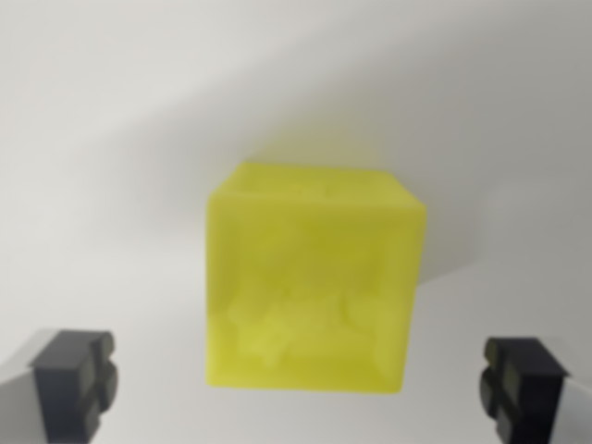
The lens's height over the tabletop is 17 centimetres.
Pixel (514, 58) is 0 centimetres above the tabletop.
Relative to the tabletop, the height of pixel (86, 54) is 0 centimetres.
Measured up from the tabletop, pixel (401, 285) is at 6 centimetres.
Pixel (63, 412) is 9 centimetres above the tabletop.
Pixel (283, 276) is 5 centimetres above the tabletop.
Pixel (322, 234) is 5 centimetres above the tabletop.
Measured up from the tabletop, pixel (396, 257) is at 6 centimetres.
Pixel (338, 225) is 5 centimetres above the tabletop.
